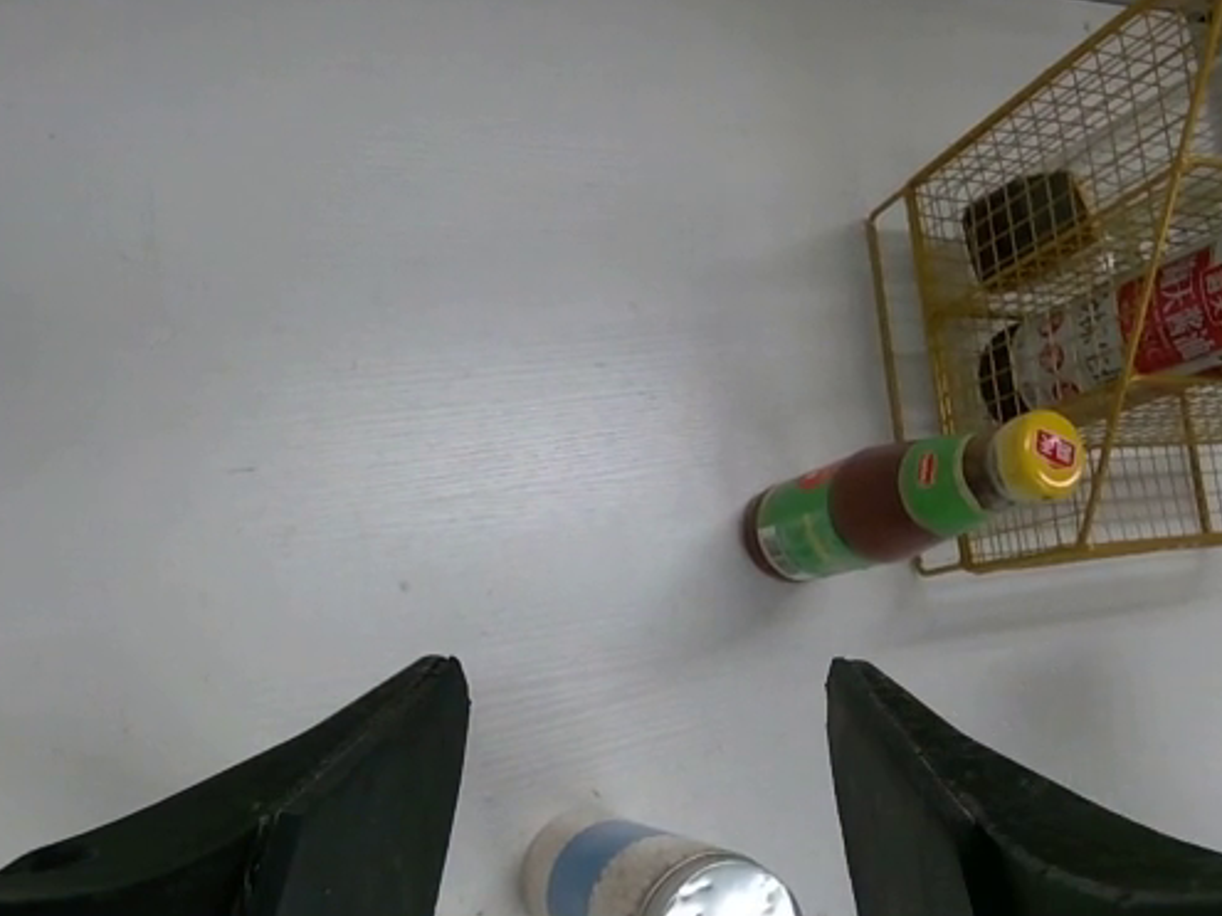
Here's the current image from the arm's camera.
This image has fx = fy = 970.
What width must the gripper clear to close on the yellow-capped sauce bottle?
=> about 1.7 in
Estimate the camera's range to the yellow-capped sauce bottle.
=> about 15.5 in
